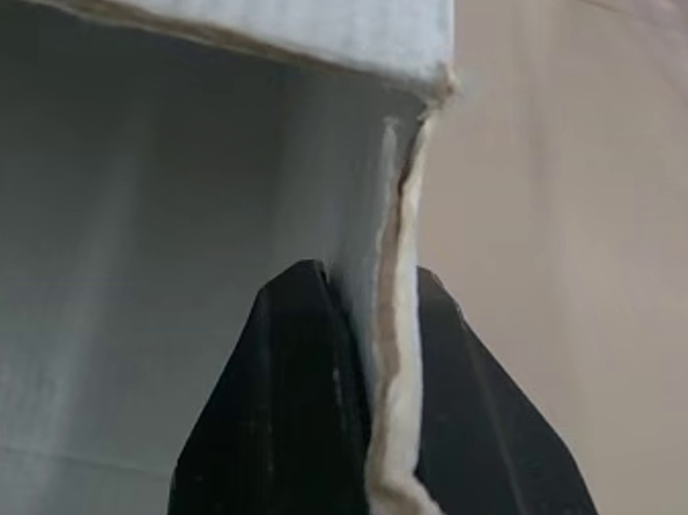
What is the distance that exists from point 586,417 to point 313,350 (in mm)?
103

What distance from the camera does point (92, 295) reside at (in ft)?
0.422

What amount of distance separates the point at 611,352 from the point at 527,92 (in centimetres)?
7.4

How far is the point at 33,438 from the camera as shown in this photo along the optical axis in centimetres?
11.6

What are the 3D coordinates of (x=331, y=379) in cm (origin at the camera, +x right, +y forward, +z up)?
(-0.1, 6.8, -1.0)

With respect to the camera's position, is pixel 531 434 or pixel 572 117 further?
pixel 572 117

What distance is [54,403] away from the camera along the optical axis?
0.119m

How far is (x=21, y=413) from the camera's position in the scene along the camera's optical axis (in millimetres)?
117

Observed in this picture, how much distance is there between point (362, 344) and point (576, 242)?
0.124m

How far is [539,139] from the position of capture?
0.200m

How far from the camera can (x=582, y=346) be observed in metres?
0.168

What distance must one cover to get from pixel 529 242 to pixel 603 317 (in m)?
0.022

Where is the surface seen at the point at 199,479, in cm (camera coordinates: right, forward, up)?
(-1.2, 6.3, -1.7)

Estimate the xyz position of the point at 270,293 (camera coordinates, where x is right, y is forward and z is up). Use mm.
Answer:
(-7, 75, -3)

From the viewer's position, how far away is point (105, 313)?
128 mm

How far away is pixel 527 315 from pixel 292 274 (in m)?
0.101

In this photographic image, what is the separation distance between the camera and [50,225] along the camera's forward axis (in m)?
0.132

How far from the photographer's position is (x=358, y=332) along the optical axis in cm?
7.2
